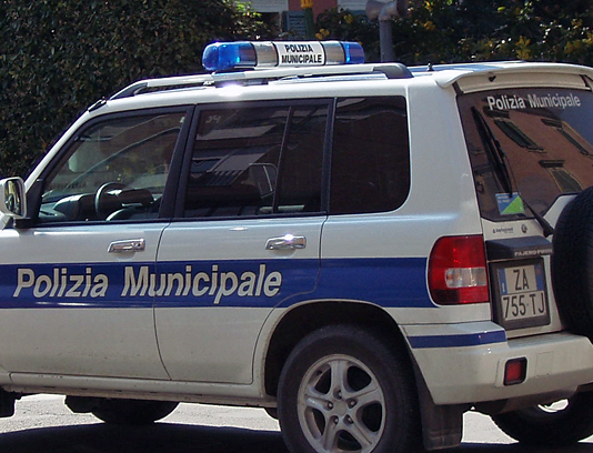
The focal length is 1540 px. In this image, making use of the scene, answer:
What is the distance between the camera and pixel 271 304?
22.4 ft

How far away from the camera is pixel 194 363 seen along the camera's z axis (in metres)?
7.13

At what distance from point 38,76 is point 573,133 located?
8.62m

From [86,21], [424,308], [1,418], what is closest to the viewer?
[424,308]

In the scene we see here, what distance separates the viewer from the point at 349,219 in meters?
6.71

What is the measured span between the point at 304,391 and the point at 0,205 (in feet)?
6.43

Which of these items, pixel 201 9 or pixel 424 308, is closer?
pixel 424 308

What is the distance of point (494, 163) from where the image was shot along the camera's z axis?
6691 millimetres

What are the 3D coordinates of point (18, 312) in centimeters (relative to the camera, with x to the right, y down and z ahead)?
(-138, 43, 761)

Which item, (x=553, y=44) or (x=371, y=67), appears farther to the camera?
(x=553, y=44)

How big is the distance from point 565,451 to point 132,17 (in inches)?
309

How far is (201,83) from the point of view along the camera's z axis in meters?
7.53

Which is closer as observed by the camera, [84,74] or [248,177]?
[248,177]

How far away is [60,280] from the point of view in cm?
750

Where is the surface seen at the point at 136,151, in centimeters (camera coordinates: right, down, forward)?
(-78, -37, 748)

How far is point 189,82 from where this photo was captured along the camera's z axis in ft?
24.7

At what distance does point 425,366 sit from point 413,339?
0.13 m

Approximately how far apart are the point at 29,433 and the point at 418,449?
2832 millimetres

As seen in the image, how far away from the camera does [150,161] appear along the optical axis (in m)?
7.42

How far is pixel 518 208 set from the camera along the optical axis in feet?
21.9

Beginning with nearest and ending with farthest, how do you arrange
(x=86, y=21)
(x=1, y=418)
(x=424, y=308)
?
(x=424, y=308)
(x=1, y=418)
(x=86, y=21)

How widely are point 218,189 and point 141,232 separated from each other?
441 mm

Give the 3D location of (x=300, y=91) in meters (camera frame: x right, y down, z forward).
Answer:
(0.02, -0.62, 7.04)
